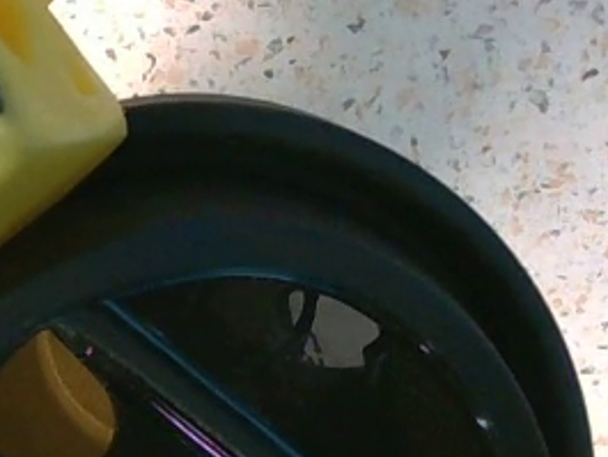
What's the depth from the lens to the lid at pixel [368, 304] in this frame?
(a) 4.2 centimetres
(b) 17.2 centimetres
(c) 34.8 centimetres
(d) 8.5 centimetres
(d) 8.5 centimetres
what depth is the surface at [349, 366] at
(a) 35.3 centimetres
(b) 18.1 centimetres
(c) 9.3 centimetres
(c) 9.3 centimetres
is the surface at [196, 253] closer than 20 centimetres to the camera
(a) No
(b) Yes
(b) Yes
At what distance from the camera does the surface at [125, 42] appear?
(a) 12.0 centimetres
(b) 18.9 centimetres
(b) 18.9 centimetres
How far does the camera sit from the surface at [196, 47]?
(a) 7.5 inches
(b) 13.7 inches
(a) 7.5 inches
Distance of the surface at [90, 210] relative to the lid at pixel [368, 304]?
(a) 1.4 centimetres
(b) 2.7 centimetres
(b) 2.7 centimetres
